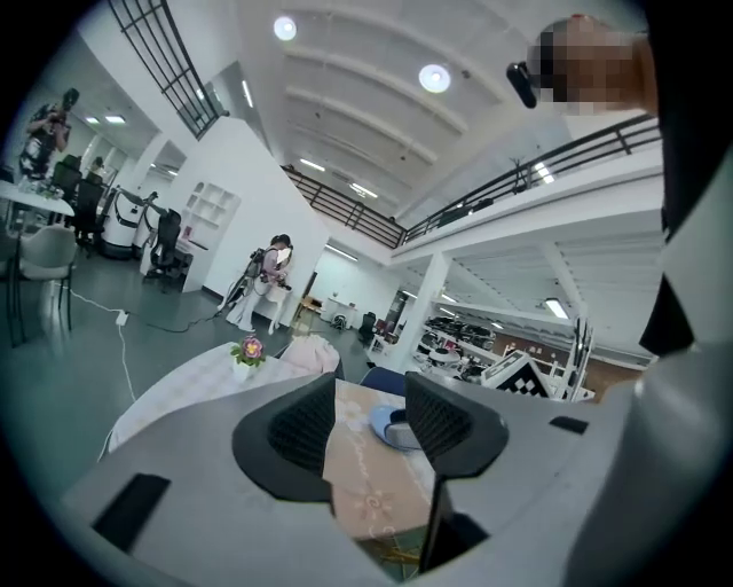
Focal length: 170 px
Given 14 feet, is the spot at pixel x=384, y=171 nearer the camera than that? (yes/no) no
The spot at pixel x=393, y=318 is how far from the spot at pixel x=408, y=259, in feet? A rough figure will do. about 10 feet
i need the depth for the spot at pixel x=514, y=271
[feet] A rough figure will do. about 8 feet
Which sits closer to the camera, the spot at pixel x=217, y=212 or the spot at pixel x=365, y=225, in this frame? the spot at pixel x=217, y=212
